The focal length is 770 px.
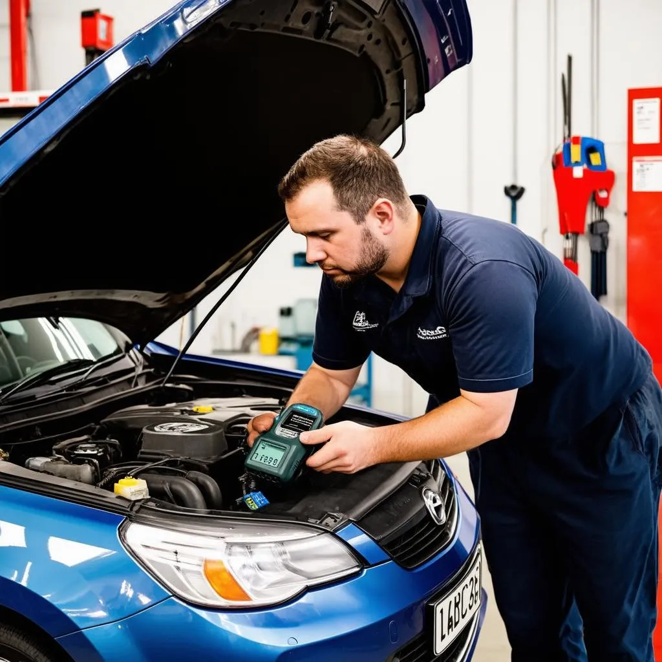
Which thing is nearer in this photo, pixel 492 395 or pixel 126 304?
pixel 492 395

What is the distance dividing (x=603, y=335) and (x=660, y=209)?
2951 mm

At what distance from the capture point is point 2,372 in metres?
1.98

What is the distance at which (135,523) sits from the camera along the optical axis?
1.36 metres

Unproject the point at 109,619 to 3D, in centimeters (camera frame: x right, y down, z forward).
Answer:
(-36, 47, 127)

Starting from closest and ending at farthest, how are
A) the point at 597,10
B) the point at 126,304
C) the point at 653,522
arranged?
the point at 653,522
the point at 126,304
the point at 597,10

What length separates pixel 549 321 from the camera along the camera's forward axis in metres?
1.60

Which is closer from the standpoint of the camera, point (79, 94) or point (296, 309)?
point (79, 94)

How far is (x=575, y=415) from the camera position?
1.67 metres

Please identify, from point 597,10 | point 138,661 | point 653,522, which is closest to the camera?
point 138,661

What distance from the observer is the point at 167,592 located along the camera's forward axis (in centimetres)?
128

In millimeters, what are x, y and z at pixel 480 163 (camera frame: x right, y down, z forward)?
(1006, -1128, 5207)

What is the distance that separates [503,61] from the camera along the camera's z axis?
5094mm

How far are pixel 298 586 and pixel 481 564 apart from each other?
0.64 m

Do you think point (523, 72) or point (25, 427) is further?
point (523, 72)

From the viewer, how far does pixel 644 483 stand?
1.73m

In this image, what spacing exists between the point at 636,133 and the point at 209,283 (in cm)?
301

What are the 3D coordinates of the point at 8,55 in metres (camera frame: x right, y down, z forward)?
(-2.37, -2.03, 5.70)

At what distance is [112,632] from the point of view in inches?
49.9

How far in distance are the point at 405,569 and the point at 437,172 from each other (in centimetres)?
415

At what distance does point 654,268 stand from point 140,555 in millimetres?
3800

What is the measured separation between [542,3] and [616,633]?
4.34 meters

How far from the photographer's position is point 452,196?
207 inches
